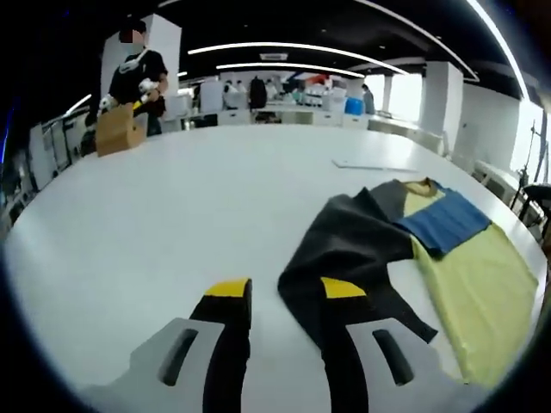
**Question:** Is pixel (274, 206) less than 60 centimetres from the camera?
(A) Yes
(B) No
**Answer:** A

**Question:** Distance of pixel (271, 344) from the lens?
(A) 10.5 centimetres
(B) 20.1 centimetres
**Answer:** A

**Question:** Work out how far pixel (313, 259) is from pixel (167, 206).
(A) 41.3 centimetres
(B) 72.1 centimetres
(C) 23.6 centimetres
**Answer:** C

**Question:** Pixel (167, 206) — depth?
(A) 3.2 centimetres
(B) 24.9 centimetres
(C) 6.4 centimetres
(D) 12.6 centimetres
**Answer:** B

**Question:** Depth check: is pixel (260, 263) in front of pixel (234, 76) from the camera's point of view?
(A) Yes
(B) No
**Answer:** A

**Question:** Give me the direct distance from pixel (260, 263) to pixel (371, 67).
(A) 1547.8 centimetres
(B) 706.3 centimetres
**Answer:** B

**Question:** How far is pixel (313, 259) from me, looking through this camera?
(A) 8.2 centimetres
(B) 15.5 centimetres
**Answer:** B

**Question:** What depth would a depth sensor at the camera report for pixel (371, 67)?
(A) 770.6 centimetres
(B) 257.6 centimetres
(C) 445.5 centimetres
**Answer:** C

